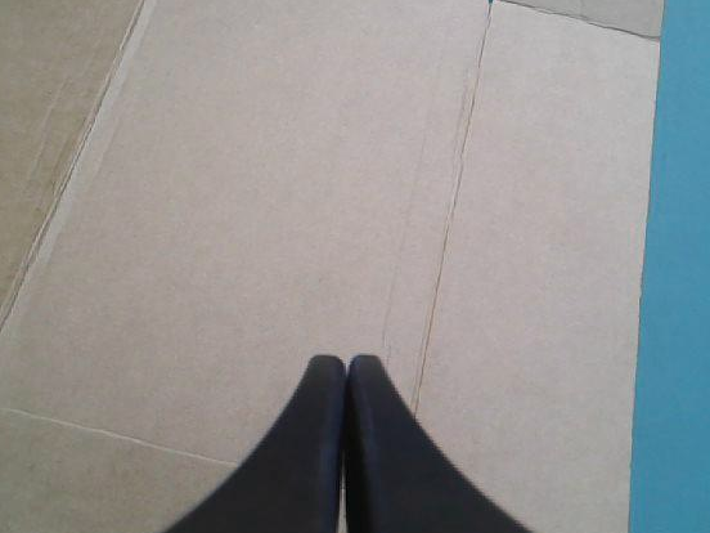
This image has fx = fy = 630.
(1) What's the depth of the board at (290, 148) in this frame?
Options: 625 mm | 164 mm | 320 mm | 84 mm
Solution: 320 mm
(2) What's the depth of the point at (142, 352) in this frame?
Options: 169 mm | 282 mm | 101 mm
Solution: 282 mm
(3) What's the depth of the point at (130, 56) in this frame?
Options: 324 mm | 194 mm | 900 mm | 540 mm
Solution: 324 mm
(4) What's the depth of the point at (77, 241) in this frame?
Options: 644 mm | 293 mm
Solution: 293 mm
